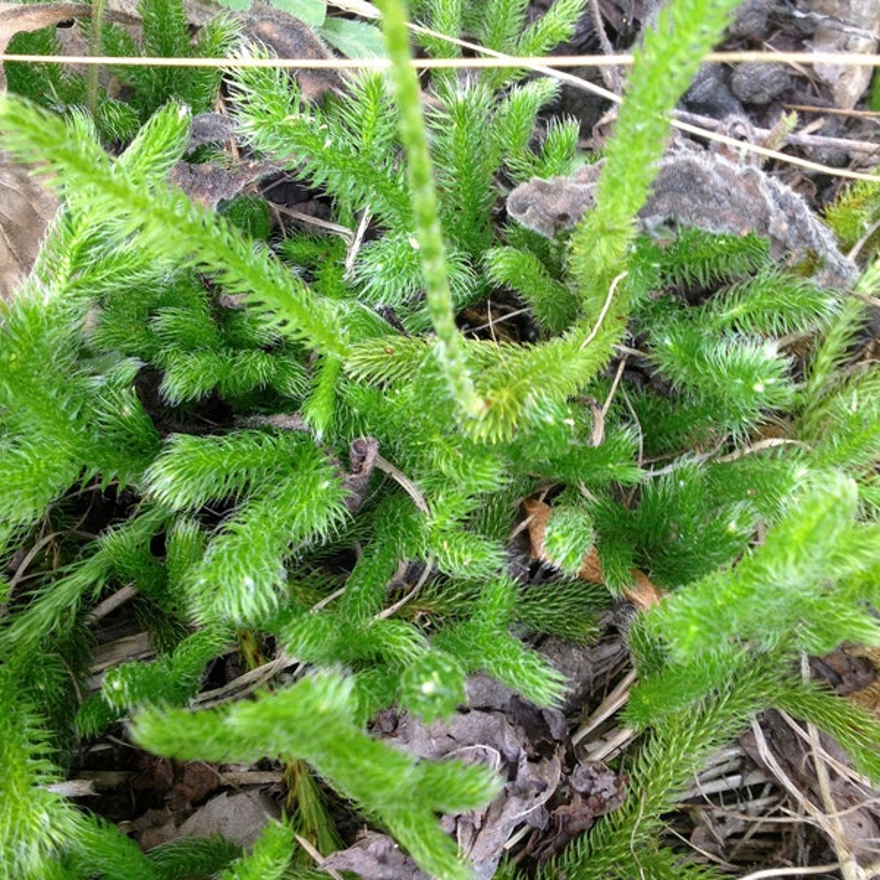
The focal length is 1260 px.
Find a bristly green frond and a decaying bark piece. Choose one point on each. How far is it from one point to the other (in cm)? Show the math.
Bristly green frond: pixel (663, 779), depth: about 27.6 cm
Decaying bark piece: pixel (698, 207), depth: about 29.1 cm
Gap in the image plane: about 12.9 cm
Depth gap = 29.1 - 27.6 = 1.5 cm
Total distance = sqrt(gap in the image plane^2 + depth gap^2) = sqrt(12.9^2 + 1.5^2) = 13.0 cm
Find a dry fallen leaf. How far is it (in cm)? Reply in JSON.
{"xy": [590, 559], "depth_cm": 29.1}
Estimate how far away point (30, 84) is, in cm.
31.2
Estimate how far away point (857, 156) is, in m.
0.344
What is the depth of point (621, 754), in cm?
29.0
